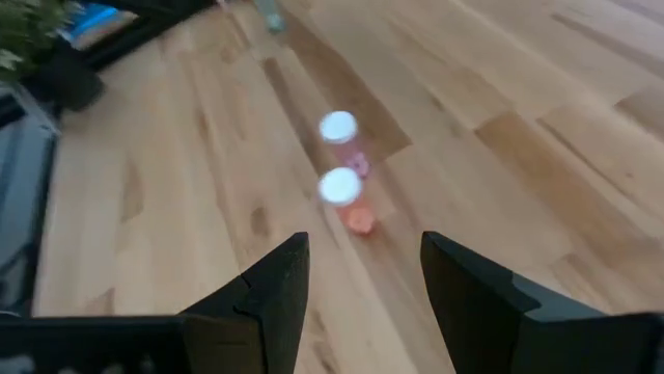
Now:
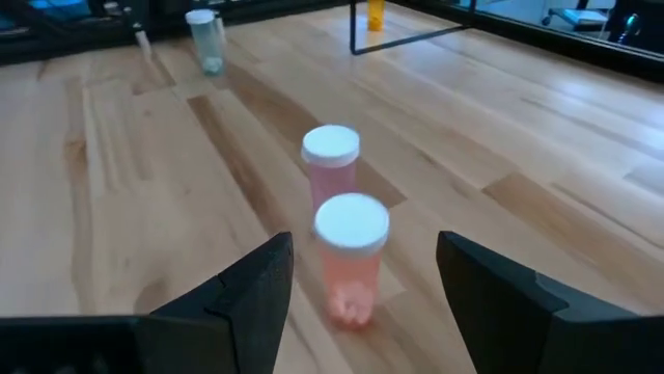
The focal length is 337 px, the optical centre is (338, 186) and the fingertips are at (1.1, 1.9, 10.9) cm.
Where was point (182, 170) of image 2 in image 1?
[264, 130]
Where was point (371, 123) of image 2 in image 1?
[398, 68]
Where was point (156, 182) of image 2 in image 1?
[249, 141]
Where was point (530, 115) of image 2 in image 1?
[550, 36]
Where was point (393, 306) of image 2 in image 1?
[386, 222]
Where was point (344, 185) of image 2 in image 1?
[350, 151]
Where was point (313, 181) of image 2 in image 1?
[330, 151]
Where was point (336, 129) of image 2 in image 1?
[342, 115]
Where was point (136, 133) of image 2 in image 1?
[233, 101]
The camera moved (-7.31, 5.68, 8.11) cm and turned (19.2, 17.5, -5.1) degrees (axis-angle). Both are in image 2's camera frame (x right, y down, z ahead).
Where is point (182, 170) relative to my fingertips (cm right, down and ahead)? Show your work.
Same point in image 1: (264, 130)
Lens distortion: small
Corrected for the turn = (264, 130) rotated by (-19.2, -17.5, 5.1) degrees = (145, 233)
Disparity in y = 233 − 170 = 63 px
Pixels from centre = 233 − 186 = 47 px
Depth = (focal length × move down − pixels from centre × move ahead) / disparity = (337 × 5.68 − 47 × 8.11) / 63 = (1914.16 − 381.17) / 63 = 1532.99 / 63 = 24.3 cm
Right of the camera ≈ -11.4 cm
Down from the camera ≈ -1.2 cm
From the fingertips = (right, down, depth) − fingertips = (-11.4, -1.2, 24.3) − (1.1, 1.9, 10.9) = (-12.5, -3.1, 13.4) cm
Between the fingers? no
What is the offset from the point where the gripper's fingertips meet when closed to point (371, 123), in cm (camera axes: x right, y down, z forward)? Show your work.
Same point in image 1: (398, 68)
Lens distortion: small
Corrected for the turn = (398, 68) rotated by (-19.2, -17.5, 5.1) degrees = (298, 187)
Disparity in x = 298 − 371 = -73 px
Pixels from centre = 298 − 338 = -40 px
Depth = (focal length × move right − pixels from centre × move ahead) / disparity = (337 × (-7.31) − (-40) × 8.11) / (-73) = (-2463.47 − (-324.4)) / (-73) = -2139.07 / (-73) = 29.3 cm
Right of the camera = (x − centre x) × depth / focal length = (371 − 338) × 29.3 / 337 = 2.9 cm
Down from the camera = (y − centre y) × depth / focal length = (123 − 186) × 29.3 / 337 = -5.5 cm
From the fingertips = (right, down, depth) − fingertips = (2.9, -5.5, 29.3) − (1.1, 1.9, 10.9) = (1.8, -7.4, 18.4) cm
Between the fingers? no
